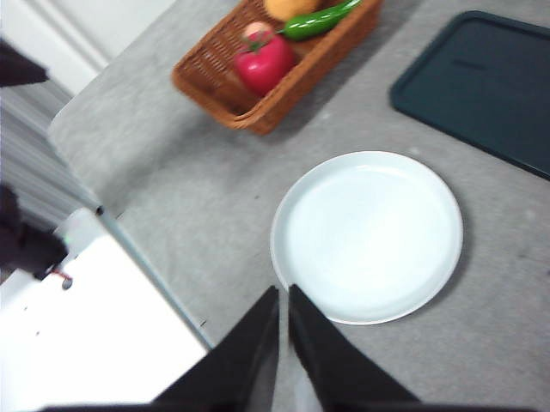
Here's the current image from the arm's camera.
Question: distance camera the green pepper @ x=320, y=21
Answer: The camera is 51.9 centimetres from the green pepper @ x=320, y=21.

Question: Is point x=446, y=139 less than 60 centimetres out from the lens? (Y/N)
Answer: Y.

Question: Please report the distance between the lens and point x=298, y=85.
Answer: 48.3 centimetres or so.

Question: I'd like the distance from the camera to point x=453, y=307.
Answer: Approximately 33.6 centimetres.

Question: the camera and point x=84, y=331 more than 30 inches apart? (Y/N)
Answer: N.

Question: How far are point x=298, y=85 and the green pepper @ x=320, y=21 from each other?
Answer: 10.7 centimetres

